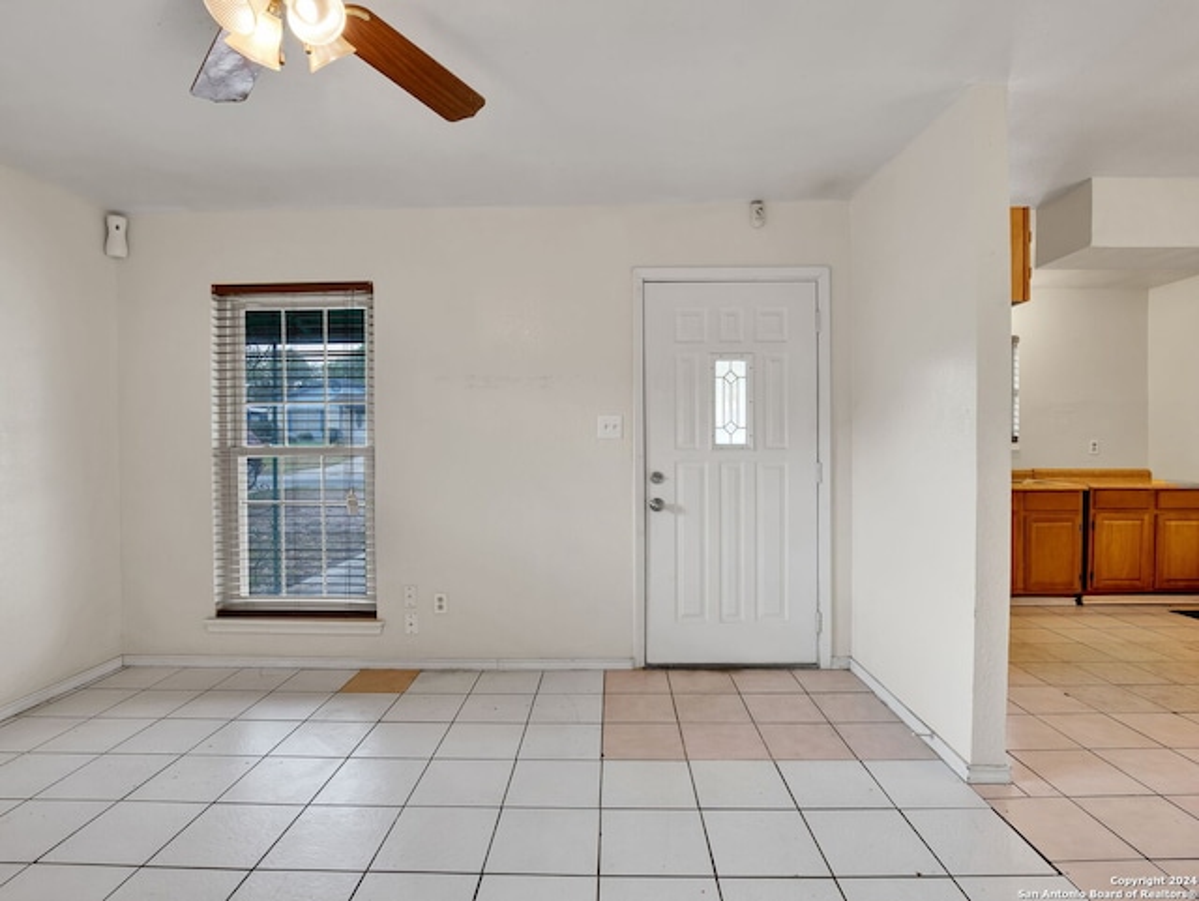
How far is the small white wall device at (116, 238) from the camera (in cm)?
325.8
